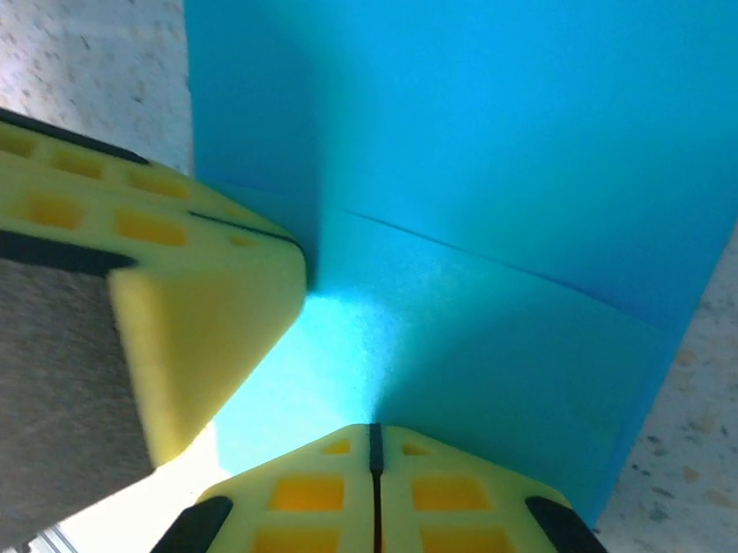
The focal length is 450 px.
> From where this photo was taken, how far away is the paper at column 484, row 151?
6.5 centimetres
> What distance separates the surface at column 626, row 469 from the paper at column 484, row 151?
5.3 centimetres
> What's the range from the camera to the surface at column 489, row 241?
6.8 centimetres
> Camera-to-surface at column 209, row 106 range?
9.3 centimetres
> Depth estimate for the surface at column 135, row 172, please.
8.2 centimetres
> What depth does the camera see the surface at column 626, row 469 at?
6.9 centimetres
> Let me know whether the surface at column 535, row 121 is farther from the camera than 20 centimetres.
no
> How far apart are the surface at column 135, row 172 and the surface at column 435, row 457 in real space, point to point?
7.3 centimetres
